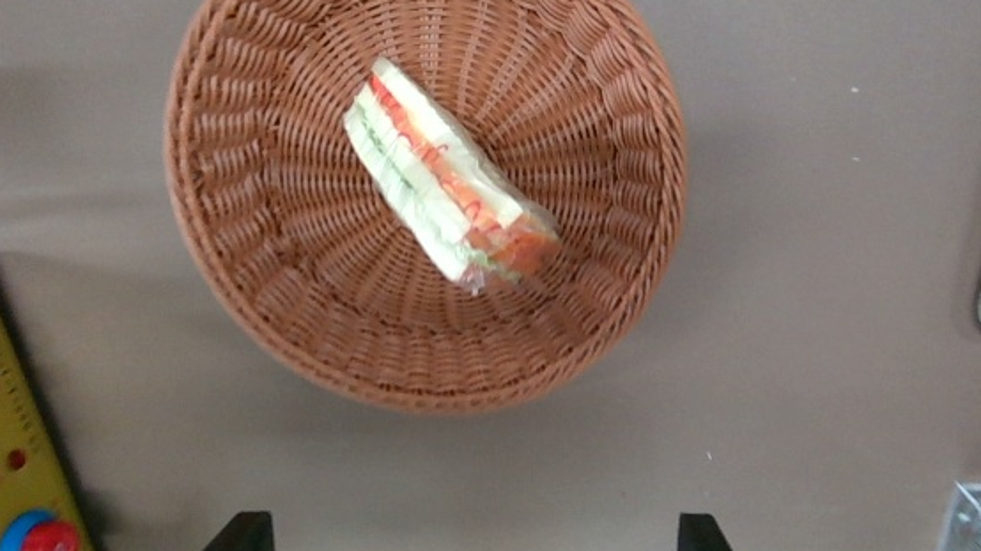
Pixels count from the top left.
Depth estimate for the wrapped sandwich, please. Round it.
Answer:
about 0.33 metres
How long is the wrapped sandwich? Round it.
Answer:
about 0.14 metres
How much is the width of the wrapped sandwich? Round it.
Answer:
about 0.05 metres
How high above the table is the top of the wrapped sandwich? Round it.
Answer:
about 0.13 metres
